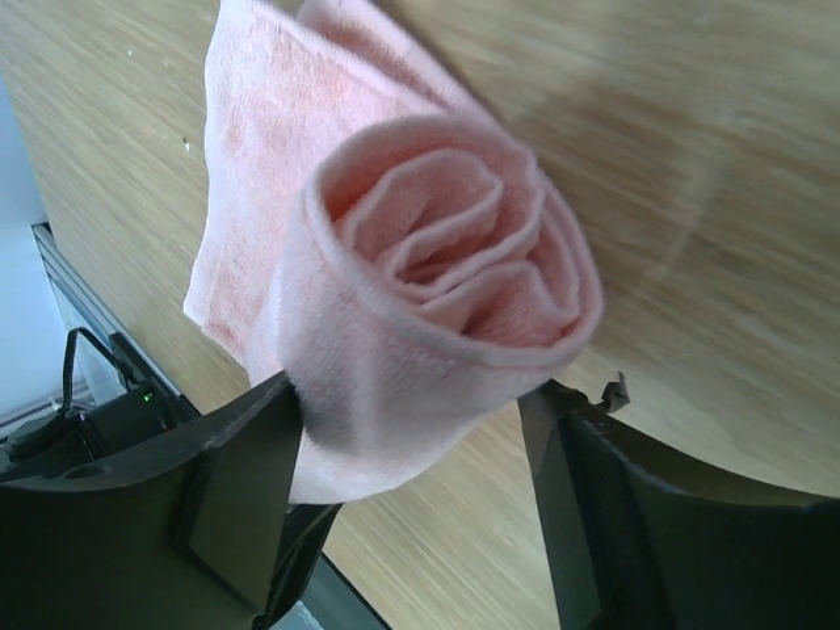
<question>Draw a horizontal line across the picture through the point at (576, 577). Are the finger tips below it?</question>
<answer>no</answer>
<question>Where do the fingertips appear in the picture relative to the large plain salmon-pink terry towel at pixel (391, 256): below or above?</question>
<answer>below</answer>
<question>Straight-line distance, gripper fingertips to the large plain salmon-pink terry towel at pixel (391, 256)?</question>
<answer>0.051 meters</answer>
